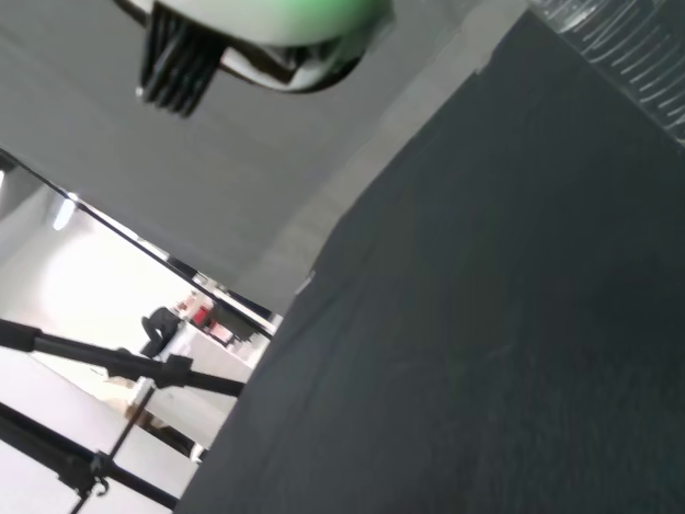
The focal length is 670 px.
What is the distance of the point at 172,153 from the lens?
5.800 feet

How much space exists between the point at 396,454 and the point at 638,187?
0.150 metres

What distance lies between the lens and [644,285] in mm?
216

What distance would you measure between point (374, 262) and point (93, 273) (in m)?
6.222

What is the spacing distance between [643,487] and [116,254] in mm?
6685

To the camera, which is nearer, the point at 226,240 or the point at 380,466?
the point at 380,466

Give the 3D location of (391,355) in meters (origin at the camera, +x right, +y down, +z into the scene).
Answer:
(0.029, 0.057, 0.386)

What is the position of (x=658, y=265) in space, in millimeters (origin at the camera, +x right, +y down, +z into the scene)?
(102, 3, 217)

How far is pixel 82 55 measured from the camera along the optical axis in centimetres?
152.2

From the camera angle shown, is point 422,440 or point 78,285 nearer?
point 422,440

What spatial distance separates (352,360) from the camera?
44.9 cm

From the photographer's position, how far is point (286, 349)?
26.87 inches

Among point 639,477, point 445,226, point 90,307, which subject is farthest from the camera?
point 90,307

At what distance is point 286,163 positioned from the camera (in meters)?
1.767

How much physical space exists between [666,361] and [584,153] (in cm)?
17.1

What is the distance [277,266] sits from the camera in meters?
2.134

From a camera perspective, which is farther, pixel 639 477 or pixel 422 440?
pixel 422 440

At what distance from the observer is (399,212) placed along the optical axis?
0.632 meters

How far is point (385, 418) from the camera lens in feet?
1.094

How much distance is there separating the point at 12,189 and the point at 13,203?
13.4 cm

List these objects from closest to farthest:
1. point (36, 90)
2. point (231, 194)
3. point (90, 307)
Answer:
point (36, 90) → point (231, 194) → point (90, 307)

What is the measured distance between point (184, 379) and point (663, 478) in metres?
0.681

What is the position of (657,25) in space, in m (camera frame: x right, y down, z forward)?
(0.067, -0.049, 0.144)
